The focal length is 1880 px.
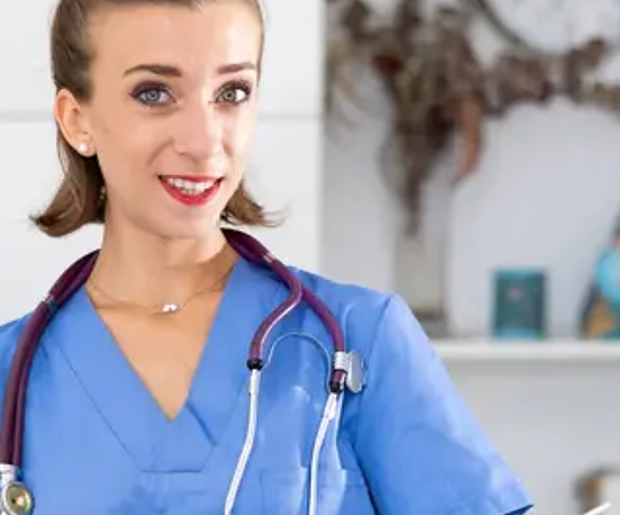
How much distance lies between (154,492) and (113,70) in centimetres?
35

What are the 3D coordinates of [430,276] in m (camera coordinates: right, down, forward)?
(0.19, 0.03, 2.99)

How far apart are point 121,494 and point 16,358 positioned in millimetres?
154

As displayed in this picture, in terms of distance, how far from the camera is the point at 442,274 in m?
3.00

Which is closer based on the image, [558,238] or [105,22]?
[105,22]

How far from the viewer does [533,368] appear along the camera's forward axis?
3.15 metres

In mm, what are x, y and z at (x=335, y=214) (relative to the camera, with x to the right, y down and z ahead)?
(42, -71, 3126)

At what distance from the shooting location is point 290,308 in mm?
1597

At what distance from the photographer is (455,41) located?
9.83ft

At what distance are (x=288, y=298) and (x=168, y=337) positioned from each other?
115 millimetres

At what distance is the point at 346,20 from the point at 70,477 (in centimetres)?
160

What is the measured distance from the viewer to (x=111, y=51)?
155cm

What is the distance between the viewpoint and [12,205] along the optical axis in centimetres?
271

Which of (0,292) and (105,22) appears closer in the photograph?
(105,22)

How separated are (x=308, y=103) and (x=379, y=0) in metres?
0.46

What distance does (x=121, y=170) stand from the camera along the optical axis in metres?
1.55

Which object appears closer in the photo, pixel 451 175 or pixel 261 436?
pixel 261 436

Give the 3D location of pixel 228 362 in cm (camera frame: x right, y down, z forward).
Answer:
(-7, 9, 161)

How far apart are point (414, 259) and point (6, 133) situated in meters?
0.69

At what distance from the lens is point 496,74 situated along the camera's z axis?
3004 mm

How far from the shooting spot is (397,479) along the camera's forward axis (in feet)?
5.12
